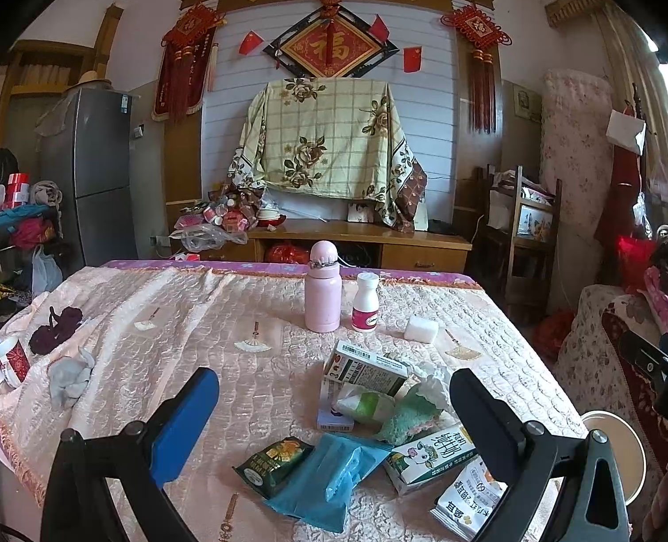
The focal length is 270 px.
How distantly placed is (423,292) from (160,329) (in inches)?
25.12

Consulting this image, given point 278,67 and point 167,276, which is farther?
point 278,67

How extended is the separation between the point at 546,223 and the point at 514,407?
4.725 feet

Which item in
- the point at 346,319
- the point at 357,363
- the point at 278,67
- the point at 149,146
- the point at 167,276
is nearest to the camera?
the point at 357,363

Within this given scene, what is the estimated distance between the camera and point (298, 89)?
54.27 inches

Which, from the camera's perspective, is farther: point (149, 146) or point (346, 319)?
point (149, 146)

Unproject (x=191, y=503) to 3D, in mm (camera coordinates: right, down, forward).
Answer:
(-149, 236, 171)

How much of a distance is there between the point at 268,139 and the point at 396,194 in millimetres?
847

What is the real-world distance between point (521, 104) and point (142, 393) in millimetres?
2475

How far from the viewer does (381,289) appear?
2.285 feet

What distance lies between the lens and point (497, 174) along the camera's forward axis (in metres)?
1.395

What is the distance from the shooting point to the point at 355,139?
4.856 feet

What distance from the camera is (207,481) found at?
20.3 cm

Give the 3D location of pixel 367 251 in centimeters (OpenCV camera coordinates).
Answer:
(19.7, -11.8, 161.0)

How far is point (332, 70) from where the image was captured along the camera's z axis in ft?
4.671

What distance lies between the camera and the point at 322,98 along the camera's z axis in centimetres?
139.6

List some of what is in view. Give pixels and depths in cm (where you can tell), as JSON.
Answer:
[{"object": "round bin", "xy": [616, 453]}, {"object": "box", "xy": [366, 369], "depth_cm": 32.9}, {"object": "milk carton", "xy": [430, 458], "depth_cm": 21.3}, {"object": "quilted table", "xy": [178, 325], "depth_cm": 49.1}, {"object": "pink flask", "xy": [322, 294], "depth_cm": 47.5}, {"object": "blue plastic bag", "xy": [329, 480], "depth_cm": 19.4}]

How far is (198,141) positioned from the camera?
1.595 m
